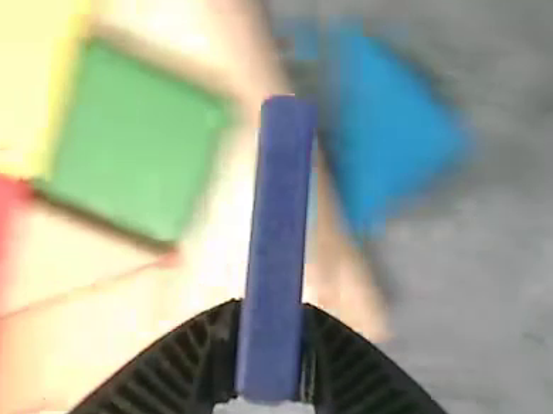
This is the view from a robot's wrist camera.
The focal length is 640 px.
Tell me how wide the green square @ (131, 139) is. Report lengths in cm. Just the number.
4
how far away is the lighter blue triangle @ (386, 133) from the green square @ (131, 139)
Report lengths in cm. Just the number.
6
